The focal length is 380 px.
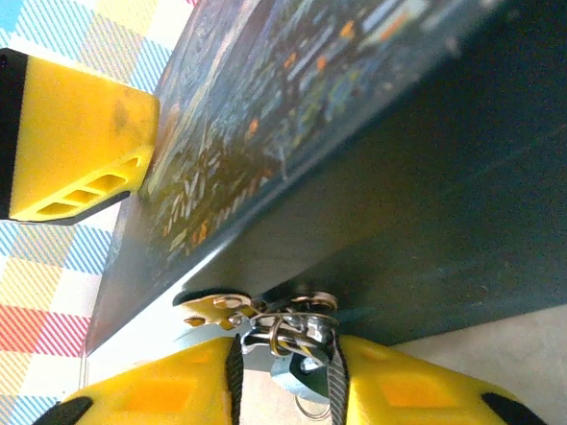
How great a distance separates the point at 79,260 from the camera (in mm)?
679

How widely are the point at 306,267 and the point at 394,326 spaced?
0.141 feet

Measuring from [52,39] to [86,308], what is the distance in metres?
0.472

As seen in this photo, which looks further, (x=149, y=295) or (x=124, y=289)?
(x=124, y=289)

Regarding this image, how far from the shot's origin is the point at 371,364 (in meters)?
0.075

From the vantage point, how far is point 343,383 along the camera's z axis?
7.0cm

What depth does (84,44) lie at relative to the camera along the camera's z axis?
0.609m

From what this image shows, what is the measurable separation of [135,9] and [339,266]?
714mm

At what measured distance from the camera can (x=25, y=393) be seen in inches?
27.18

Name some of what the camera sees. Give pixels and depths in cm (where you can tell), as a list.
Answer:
- padlock [296,377]: 11.1 cm
- key ring [296,330]
- starry box [406,174]: 4.6 cm

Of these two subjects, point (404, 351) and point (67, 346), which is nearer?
point (404, 351)

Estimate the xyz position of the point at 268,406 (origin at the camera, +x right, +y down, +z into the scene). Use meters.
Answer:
(-0.006, 0.082, 0.157)

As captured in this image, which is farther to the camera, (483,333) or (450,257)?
(483,333)

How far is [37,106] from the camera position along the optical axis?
0.414 feet

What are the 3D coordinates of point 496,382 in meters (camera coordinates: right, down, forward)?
(0.049, 0.039, 0.087)

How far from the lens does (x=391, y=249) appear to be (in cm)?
6.2

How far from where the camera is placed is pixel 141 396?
67 mm

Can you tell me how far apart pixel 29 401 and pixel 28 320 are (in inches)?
6.55
